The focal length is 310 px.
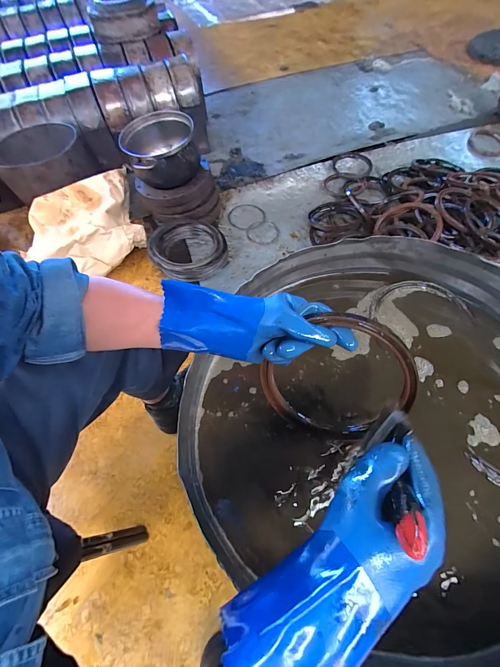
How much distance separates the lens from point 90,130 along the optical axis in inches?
45.47

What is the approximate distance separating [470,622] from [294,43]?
99.22 inches

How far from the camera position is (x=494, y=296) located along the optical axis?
19.75 inches

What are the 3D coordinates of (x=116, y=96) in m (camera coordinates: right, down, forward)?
(-0.472, -0.841, 1.128)

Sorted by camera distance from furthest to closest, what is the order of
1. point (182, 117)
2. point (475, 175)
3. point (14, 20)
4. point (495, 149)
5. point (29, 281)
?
point (14, 20)
point (495, 149)
point (475, 175)
point (182, 117)
point (29, 281)

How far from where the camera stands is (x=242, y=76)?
154.1cm

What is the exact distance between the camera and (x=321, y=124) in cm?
140.9

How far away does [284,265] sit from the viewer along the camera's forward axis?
20.47 inches

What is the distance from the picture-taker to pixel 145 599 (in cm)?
60.8

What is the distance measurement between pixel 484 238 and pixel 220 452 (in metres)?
0.98

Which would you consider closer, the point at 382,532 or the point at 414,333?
the point at 382,532

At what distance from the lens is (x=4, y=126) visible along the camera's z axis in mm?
1128

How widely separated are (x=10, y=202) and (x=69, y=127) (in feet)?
1.25

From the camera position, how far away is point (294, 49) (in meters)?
1.78

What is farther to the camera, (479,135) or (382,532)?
(479,135)

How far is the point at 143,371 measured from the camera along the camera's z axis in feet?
1.55

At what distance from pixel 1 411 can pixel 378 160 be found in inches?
54.07

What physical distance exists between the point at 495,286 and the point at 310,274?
0.994 ft

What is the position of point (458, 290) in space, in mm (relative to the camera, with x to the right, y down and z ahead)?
(373, -77, 535)

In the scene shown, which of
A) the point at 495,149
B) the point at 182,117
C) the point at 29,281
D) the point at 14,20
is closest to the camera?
the point at 29,281

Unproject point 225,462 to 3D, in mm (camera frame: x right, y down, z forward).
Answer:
(-35, 186, 441)

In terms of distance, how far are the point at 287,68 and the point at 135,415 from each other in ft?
6.47

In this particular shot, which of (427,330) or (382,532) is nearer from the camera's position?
(382,532)
